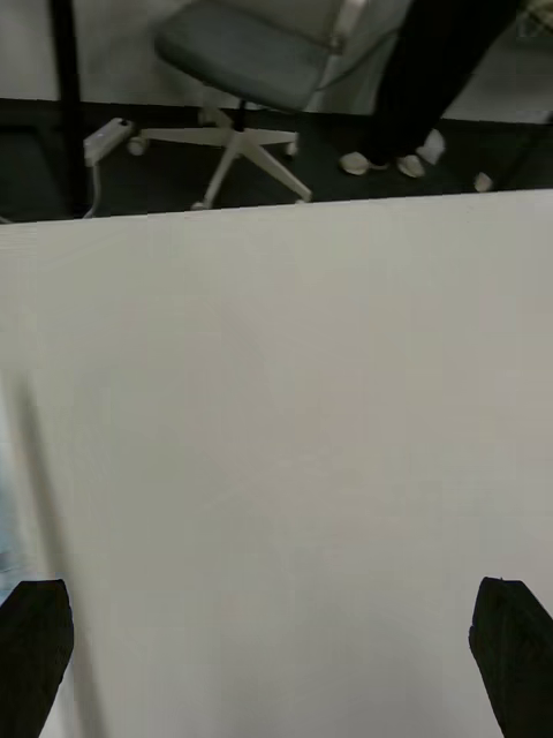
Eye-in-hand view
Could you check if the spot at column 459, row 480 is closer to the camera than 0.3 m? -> Nope.
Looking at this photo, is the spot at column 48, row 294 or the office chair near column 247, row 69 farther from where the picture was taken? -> The office chair near column 247, row 69.
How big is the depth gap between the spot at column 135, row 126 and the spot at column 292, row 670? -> About 1.514 m.
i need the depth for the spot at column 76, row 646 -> About 0.254 m.
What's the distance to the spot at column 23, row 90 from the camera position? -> About 1.630 m.
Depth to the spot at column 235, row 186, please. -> About 1.757 m.
